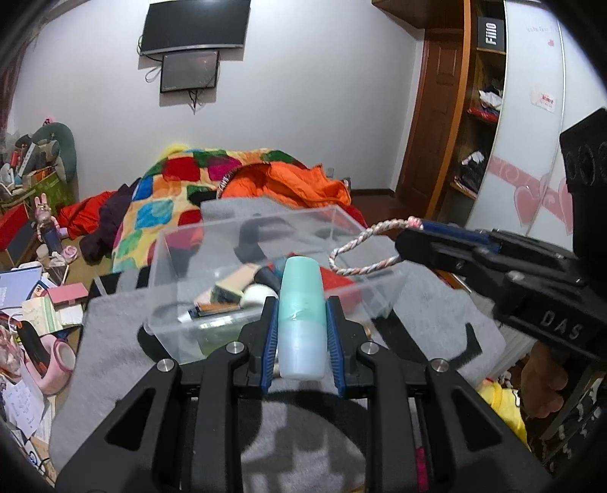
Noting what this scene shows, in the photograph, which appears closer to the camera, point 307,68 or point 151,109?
point 151,109

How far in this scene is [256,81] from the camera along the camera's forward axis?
4.460ft

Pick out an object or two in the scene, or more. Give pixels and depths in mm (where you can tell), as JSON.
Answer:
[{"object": "grey cloth", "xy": [113, 341]}, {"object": "pale teal bottle", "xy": [302, 315], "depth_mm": 106}, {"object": "patchwork blanket", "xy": [170, 205], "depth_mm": 640}, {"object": "clear plastic box", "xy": [235, 243]}]

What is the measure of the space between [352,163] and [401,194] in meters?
0.673

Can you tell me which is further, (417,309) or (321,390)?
(417,309)

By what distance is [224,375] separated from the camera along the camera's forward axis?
0.063m

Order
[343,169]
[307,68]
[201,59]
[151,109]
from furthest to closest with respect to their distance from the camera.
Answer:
[343,169] → [307,68] → [151,109] → [201,59]

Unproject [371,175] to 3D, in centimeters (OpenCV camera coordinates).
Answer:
(71.8, -73.1, 231.9)

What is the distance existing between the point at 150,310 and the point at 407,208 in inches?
98.36

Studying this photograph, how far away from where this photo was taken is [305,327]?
0.101m

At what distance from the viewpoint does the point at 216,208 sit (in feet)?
1.514

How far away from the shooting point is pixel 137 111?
1.105 m

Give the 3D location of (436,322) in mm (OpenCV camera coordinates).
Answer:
(177, 104, 262)

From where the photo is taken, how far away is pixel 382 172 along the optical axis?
2.353 metres

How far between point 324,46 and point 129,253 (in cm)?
191.3

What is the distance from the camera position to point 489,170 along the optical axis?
927 mm

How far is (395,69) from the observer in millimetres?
1649

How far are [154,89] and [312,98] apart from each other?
1217 millimetres
